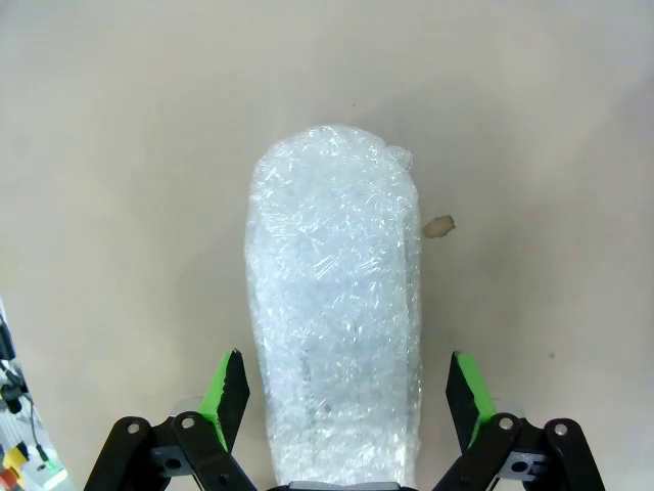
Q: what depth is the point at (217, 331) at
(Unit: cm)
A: 20.2
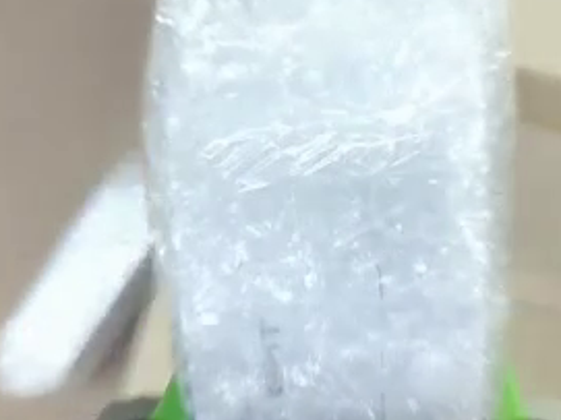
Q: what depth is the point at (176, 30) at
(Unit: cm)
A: 9.6
